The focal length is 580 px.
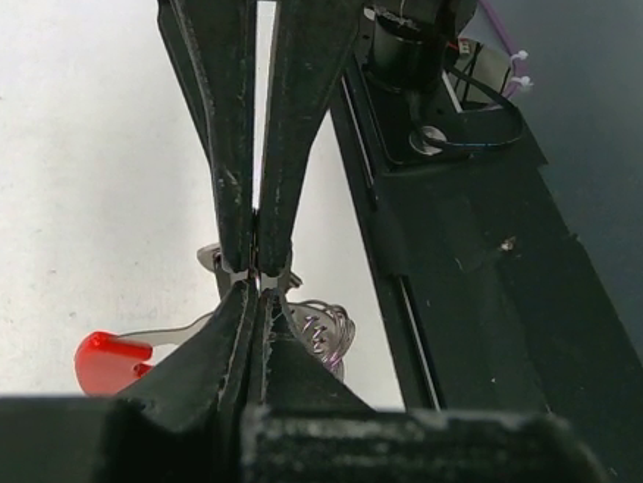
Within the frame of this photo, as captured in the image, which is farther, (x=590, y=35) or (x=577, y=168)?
(x=590, y=35)

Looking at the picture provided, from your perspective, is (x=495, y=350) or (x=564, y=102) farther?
(x=564, y=102)

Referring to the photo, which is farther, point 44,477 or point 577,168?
point 577,168

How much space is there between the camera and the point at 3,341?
1.200ft

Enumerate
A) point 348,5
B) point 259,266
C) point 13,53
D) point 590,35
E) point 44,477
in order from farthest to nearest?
point 590,35 → point 13,53 → point 259,266 → point 348,5 → point 44,477

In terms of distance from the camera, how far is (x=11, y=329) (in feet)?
1.22

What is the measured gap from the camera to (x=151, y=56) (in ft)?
1.69

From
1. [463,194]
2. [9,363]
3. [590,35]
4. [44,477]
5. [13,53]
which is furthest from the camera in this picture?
[590,35]

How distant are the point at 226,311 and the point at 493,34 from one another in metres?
0.52

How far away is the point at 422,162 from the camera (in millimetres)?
461

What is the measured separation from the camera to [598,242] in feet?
1.44

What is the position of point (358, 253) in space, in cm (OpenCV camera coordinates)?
(2.6, 0.8, 42.1)

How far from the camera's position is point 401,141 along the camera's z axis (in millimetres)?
465

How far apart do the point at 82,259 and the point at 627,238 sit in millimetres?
399

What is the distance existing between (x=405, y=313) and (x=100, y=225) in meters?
0.23

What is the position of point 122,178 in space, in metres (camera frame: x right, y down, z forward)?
(-0.156, -0.050, 0.442)

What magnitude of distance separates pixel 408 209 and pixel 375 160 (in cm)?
5.1

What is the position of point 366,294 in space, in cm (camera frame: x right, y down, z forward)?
(3.0, 3.6, 40.4)

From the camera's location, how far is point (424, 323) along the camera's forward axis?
396 millimetres

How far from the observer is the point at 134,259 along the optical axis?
405mm

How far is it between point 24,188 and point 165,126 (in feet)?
0.40

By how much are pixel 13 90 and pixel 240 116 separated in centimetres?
46.1

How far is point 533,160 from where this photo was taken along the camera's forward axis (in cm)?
47.6
